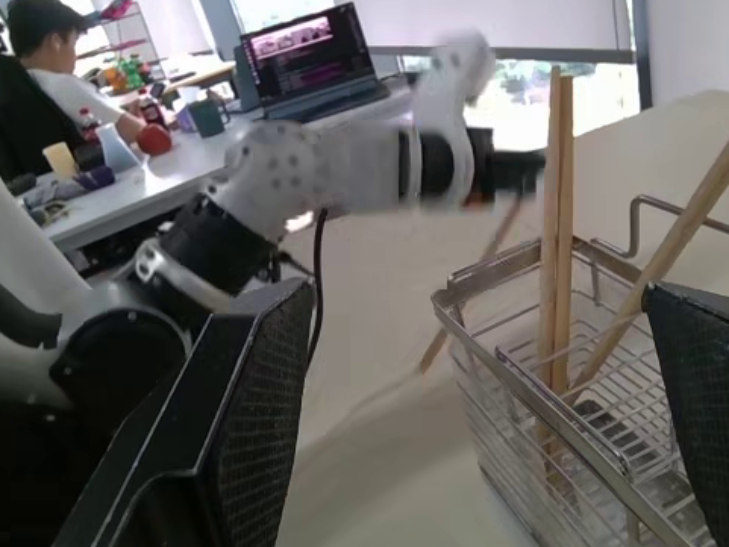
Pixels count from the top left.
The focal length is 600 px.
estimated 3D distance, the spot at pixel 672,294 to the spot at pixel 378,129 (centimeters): 28.7
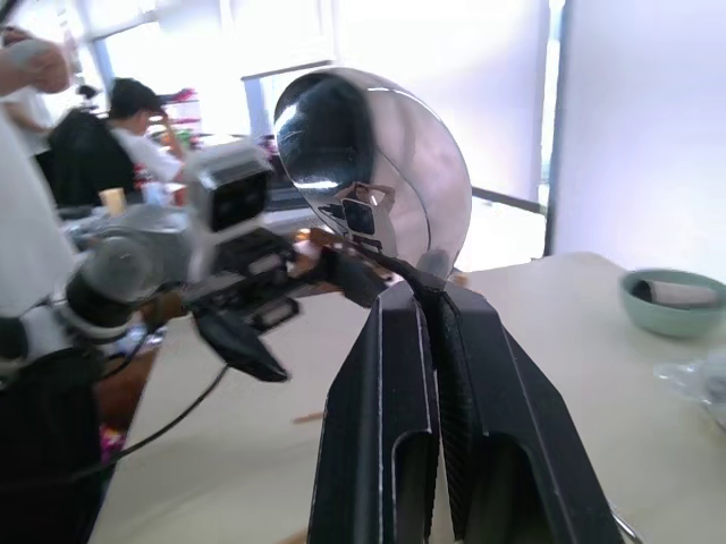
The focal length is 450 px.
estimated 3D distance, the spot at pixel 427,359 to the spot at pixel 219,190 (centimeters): 22.3
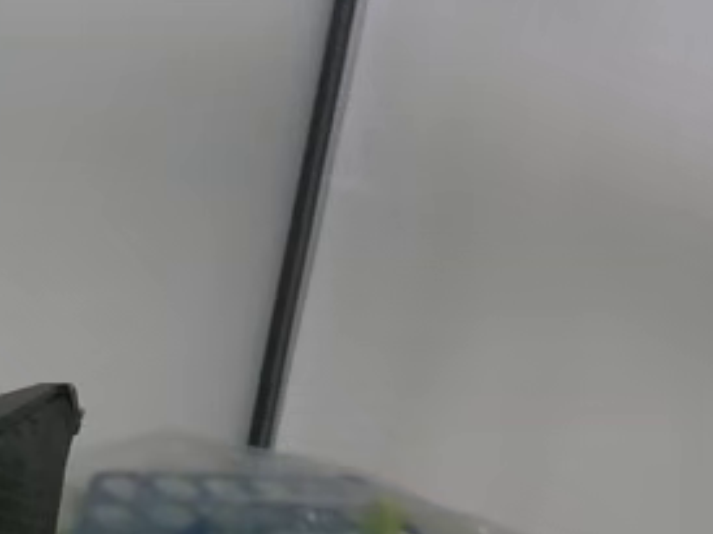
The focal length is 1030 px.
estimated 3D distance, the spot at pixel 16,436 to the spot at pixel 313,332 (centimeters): 100.3
